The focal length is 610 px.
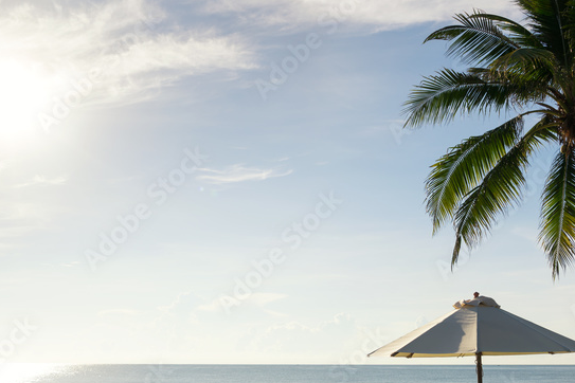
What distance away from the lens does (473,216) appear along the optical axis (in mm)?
10090

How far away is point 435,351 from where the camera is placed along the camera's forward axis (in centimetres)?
598

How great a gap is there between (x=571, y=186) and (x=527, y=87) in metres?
2.06

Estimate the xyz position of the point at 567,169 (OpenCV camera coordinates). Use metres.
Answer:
(4.99, -0.41, 10.38)

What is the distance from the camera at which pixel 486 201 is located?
33.0 feet

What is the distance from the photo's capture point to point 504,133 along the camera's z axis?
994 cm

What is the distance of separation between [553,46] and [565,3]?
0.71 m

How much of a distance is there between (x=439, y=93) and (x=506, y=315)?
494cm

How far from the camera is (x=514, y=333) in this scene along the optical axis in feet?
20.1

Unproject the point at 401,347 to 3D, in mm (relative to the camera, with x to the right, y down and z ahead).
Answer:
(1180, 1611, 6082)

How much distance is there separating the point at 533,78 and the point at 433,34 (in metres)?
1.86

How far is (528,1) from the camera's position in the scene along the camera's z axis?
393 inches

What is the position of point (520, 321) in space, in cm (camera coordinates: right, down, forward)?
(262, 146, 649)

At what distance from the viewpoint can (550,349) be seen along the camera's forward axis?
19.6 ft

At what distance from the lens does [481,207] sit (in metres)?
10.1

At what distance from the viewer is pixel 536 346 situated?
5940mm

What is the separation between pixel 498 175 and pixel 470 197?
1.92 feet
